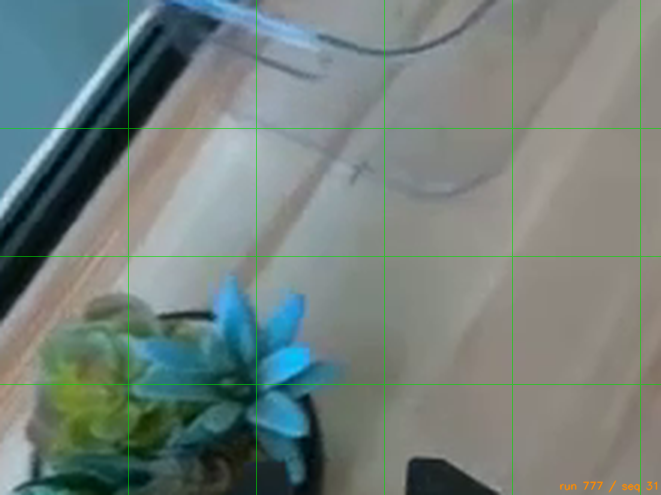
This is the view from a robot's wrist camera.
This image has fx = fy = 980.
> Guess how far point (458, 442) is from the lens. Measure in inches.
13.9
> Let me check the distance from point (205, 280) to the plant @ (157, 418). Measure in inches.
4.7
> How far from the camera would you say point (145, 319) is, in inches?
12.4
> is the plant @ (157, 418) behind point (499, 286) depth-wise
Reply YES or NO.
NO.
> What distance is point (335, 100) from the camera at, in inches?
17.3
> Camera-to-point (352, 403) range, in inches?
14.5
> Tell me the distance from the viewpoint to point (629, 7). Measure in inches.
16.7
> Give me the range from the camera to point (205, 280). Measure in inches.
16.2
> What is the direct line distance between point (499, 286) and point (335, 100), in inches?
4.7
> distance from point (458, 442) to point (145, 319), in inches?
4.8
